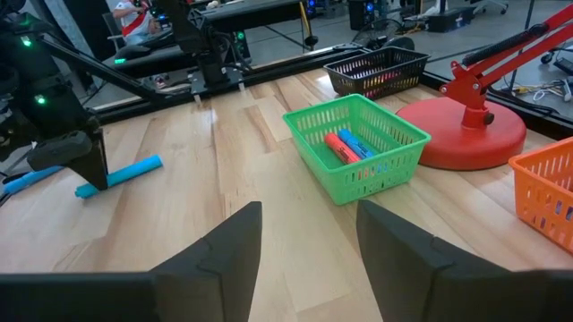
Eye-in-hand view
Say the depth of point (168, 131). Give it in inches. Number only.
22.2
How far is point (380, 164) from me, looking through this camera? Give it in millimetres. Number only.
279
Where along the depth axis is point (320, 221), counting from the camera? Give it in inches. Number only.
11.5
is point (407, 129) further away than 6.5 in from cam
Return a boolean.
true
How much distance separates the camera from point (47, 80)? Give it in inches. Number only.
13.2
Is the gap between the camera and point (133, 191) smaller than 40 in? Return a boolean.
true
